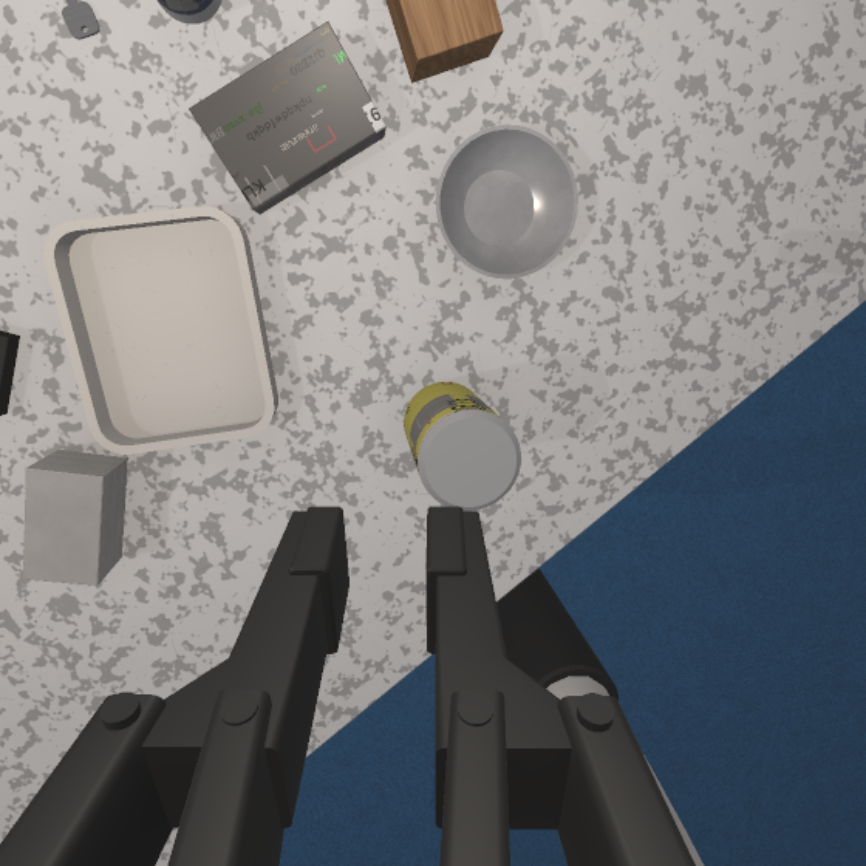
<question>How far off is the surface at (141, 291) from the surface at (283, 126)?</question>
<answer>16 centimeters</answer>
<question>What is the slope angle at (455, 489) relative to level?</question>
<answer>0°</answer>
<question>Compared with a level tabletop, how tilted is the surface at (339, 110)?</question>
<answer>0°</answer>
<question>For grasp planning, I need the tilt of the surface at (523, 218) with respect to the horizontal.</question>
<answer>1°</answer>
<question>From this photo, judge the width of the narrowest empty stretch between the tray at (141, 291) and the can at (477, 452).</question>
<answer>10 centimeters</answer>
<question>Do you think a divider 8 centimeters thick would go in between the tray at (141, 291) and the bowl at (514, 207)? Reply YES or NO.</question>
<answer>YES</answer>
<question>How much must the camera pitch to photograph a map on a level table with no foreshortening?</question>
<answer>15°</answer>
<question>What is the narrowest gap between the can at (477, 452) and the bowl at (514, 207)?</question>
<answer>8 centimeters</answer>
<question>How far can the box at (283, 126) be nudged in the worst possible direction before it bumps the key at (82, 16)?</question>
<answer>8 centimeters</answer>
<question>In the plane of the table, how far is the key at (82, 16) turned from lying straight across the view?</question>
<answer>71°</answer>
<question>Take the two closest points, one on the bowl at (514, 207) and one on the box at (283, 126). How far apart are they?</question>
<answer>5 centimeters</answer>
